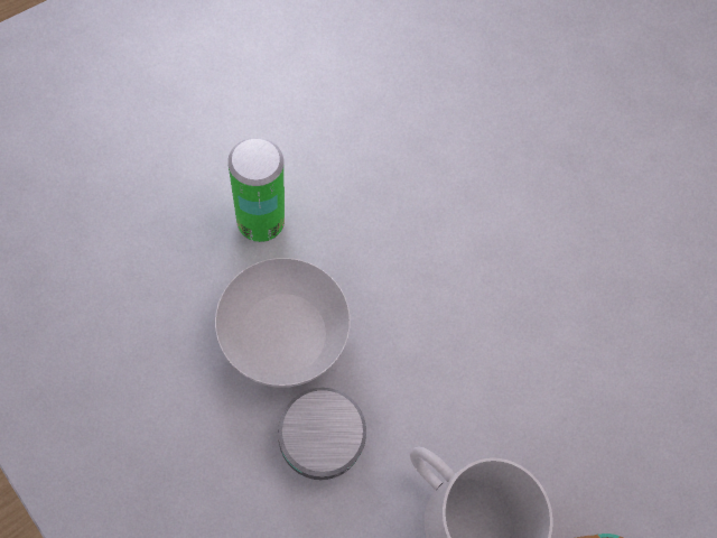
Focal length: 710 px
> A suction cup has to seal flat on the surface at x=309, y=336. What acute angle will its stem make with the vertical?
0 degrees.
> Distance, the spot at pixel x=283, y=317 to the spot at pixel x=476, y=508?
27.3 centimetres.
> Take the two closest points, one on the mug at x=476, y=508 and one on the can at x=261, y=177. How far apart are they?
27.3 centimetres.
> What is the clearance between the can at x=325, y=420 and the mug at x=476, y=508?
4.5 centimetres.
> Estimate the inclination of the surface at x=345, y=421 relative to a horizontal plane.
0 degrees.
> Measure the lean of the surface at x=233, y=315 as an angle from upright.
36 degrees.
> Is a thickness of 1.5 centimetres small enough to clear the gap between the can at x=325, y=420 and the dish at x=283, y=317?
No.
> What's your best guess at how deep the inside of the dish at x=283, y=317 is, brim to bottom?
4.6 centimetres.
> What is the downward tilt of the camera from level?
67 degrees.
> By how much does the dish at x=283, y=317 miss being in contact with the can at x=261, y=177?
4.1 centimetres.
